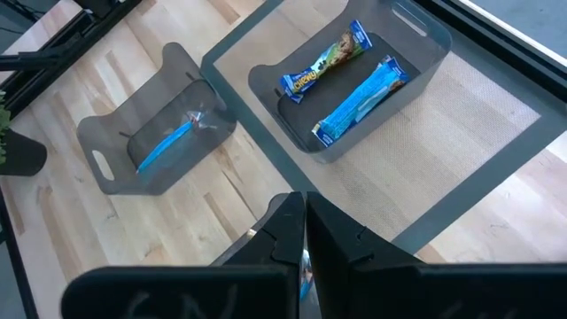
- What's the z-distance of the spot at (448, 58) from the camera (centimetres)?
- 36.6 cm.
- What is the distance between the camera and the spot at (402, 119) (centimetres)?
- 36.3 cm.
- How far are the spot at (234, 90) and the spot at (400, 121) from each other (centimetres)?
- 24.4 cm.
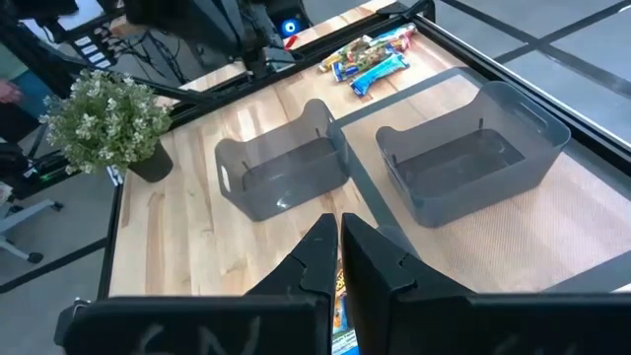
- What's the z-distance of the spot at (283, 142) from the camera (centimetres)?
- 57.2 cm.
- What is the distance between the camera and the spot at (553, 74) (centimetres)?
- 165.5 cm.
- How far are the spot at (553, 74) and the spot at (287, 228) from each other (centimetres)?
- 183.8 cm.
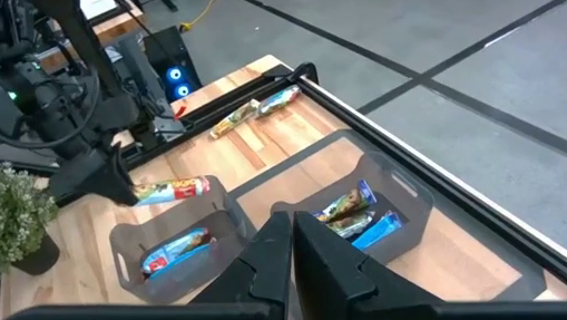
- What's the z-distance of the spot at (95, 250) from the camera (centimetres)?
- 64.7 cm.
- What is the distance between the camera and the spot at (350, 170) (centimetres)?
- 66.1 cm.
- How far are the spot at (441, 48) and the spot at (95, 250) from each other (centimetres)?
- 240.3 cm.
